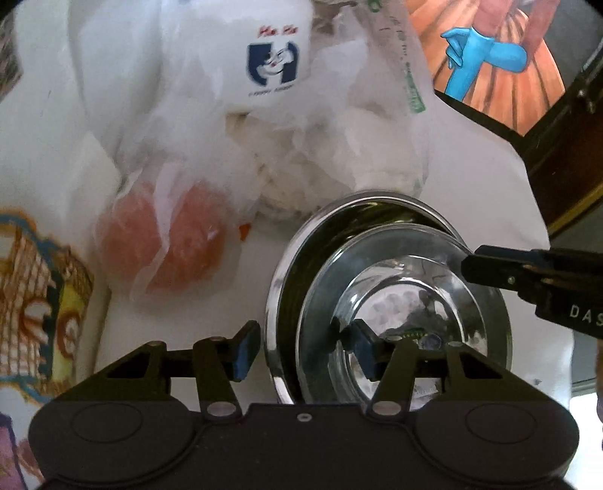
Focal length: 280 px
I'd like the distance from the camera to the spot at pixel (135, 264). 0.115 meters from the camera.
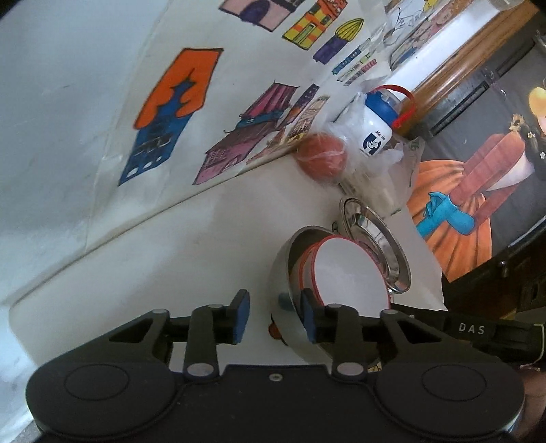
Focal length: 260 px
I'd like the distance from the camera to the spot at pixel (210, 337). 0.077 meters from the camera.
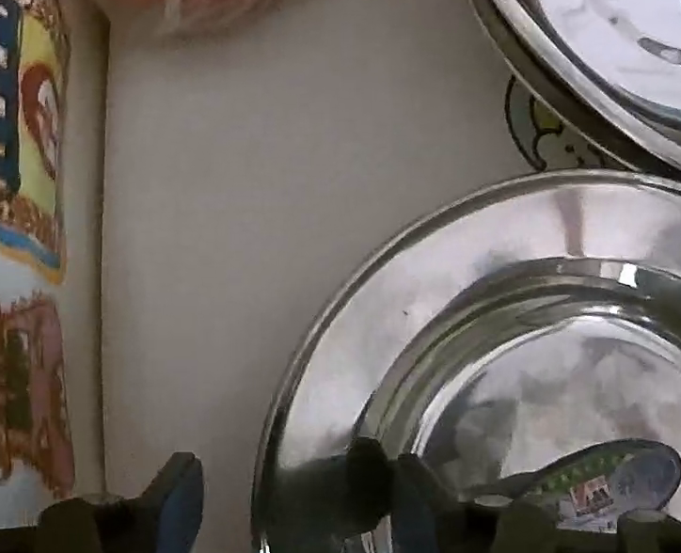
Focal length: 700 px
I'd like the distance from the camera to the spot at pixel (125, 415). 0.183 meters from the camera.
